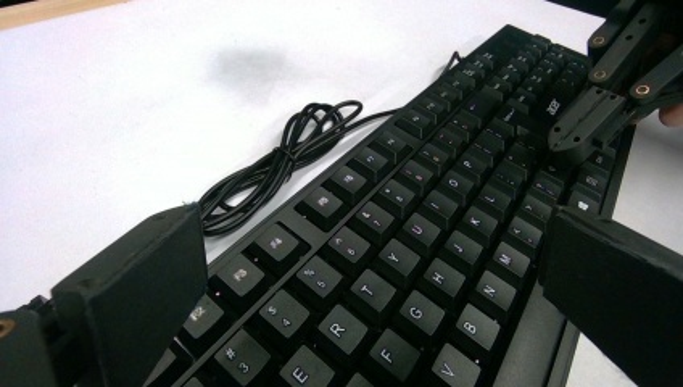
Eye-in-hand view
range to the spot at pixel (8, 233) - 15cm.
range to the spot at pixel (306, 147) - 20cm.
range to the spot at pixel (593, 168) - 20cm.
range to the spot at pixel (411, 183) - 17cm.
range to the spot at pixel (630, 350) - 6cm.
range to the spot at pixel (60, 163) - 18cm.
